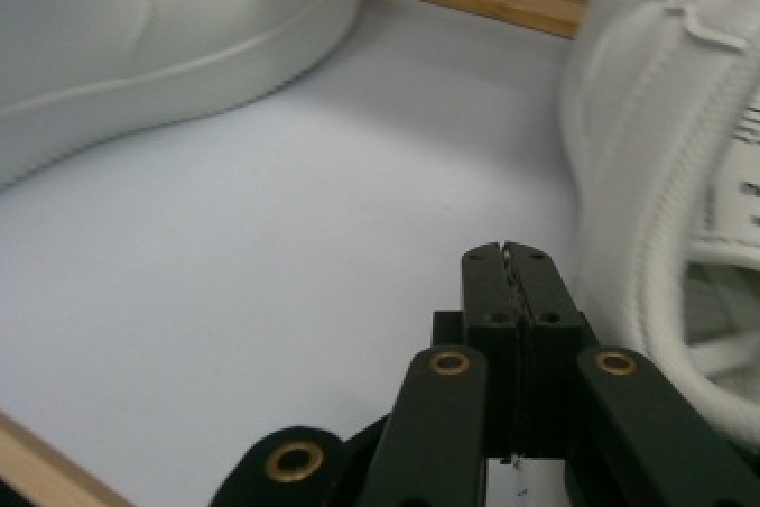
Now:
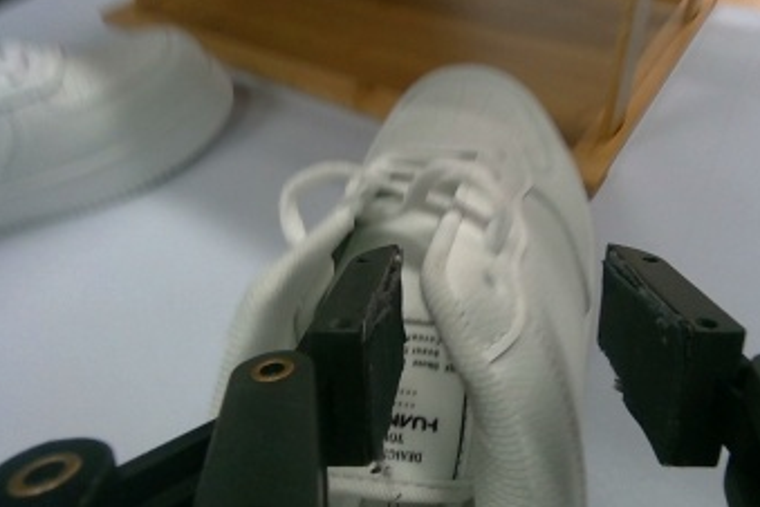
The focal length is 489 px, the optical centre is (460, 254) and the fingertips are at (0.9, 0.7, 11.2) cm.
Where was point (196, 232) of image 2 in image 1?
[352, 135]
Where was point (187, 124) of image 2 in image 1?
[322, 17]
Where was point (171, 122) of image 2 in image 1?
[309, 13]
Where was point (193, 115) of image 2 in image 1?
[328, 8]
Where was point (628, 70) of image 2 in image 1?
out of view
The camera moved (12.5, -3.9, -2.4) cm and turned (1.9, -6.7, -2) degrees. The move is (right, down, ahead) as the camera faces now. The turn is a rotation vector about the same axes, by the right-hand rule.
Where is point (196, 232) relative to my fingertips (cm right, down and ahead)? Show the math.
Same point in image 1: (352, 135)
Lens distortion: small
Without the rotation = (352, 135) rotated by (-1.9, 6.7, 2) degrees = (415, 151)
Disparity in x = 415 - 196 = 219 px
Pixels from centre = 415 - 460 = -45 px
Depth = (focal length * move right - pixels from centre * move ahead) / disparity = (489 * 12.5 - (-45) * (-2.4)) / 219 = (6112.5 - 108) / 219 = 6004.5 / 219 = 27.4 cm
Right of the camera = (x - centre x) * depth / focal length = (196 - 460) * 27.4 / 489 = -14.8 cm
Down from the camera = (y - centre y) * depth / focal length = (232 - 254) * 27.4 / 489 = -1.2 cm
Offset = (right, down, depth) - fingertips = (-14.8, -1.2, 27.4) - (0.9, 0.7, 11.2) = (-15.7, -1.9, 16.2) cm
Would closing now pinch that exact spot? no
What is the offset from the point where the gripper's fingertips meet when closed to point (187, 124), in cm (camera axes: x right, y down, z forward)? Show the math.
Same point in image 1: (322, 17)
Lens distortion: small
Without the rotation = (322, 17) rotated by (-1.9, 6.7, 2) degrees = (391, 39)
Disparity in x = 391 - 187 = 204 px
Pixels from centre = 391 - 460 = -69 px
Depth = (focal length * move right - pixels from centre * move ahead) / disparity = (489 * 12.5 - (-69) * (-2.4)) / 204 = (6112.5 - 165.6) / 204 = 5946.9 / 204 = 29.2 cm
Right of the camera ≈ -16.5 cm
Down from the camera ≈ -7.8 cm
Offset = (right, down, depth) - fingertips = (-16.5, -7.8, 29.2) - (0.9, 0.7, 11.2) = (-17.4, -8.5, 18.0) cm
Would closing now pinch that exact spot? no
